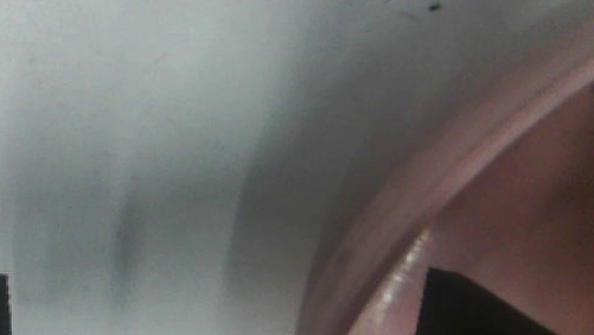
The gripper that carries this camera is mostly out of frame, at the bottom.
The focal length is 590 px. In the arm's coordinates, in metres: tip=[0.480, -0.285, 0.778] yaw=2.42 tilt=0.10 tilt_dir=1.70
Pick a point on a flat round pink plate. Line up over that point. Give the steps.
Flat round pink plate: pixel (375, 258)
Where the gripper would land: (208, 262)
Error right in the picture ≈ 0.038 m
Error up in the picture ≈ 0.002 m
Picture right, in the arm's axes = (cos(yaw), sin(yaw)) = (cos(2.42), sin(2.42)) = (-0.751, 0.661)
Picture up, in the arm's axes = (-sin(yaw), cos(yaw)) = (-0.661, -0.751)
Move = error right * picture right + error up * picture up = 0.038 * (-0.751, 0.661) + 0.002 * (-0.661, -0.751) = (-0.030, 0.024) m
Target = tip + move = (0.480, -0.285) + (-0.030, 0.024) = (0.450, -0.261) m
Distance to move = sqrt((-0.030)^2 + 0.024^2) = 0.038 m
Lined up already (within 0.02 m)? 0.038 >= 0.02, so no
